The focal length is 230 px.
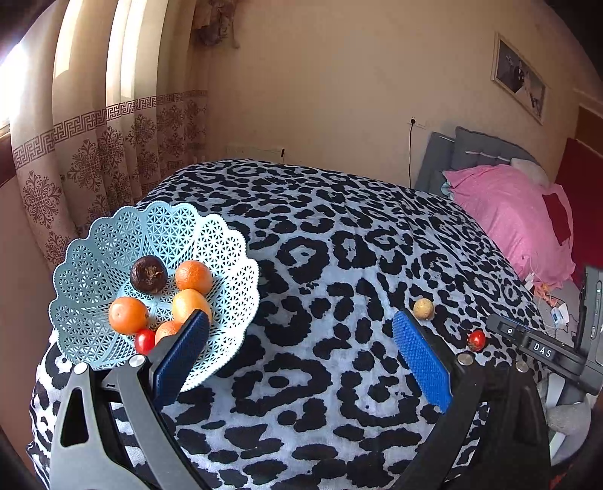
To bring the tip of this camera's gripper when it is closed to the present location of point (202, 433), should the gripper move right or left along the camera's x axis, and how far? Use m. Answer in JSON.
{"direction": "left", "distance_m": 0.075}

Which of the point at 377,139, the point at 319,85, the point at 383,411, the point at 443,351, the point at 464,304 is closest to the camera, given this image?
the point at 443,351

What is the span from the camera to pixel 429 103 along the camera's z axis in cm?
134.0

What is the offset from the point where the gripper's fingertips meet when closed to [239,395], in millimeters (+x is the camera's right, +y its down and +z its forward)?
(-50, 90, 32)

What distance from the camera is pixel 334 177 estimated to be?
0.514 metres

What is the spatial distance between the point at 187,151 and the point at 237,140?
373 millimetres

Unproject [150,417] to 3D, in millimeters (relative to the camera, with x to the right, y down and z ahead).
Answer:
(-42, 48, 42)

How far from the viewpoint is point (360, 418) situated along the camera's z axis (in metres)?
0.159

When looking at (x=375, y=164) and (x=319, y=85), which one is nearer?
(x=319, y=85)

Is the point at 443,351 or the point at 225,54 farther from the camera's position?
the point at 225,54

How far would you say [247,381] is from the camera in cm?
17.4

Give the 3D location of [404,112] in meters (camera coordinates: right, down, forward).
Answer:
(0.792, -1.015, 1.398)

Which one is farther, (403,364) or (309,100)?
(309,100)

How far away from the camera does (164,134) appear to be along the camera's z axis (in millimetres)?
965

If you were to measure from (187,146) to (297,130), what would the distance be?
77.4 centimetres

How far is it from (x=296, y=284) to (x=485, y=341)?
264mm

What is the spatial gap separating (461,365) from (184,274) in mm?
224

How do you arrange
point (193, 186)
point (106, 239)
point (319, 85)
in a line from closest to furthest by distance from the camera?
point (106, 239) → point (193, 186) → point (319, 85)

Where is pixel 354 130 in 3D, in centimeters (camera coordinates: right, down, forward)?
(39.3, -83.8, 149.2)

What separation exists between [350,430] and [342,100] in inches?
67.19

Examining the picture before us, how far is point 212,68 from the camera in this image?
1.143 metres

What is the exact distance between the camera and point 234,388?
0.167 m

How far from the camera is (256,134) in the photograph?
1.490m

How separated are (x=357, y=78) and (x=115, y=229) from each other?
1.673m

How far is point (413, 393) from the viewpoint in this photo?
0.179m

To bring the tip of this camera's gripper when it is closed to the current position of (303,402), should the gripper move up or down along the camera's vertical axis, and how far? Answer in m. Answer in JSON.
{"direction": "down", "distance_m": 0.098}

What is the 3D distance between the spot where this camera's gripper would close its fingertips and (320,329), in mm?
112
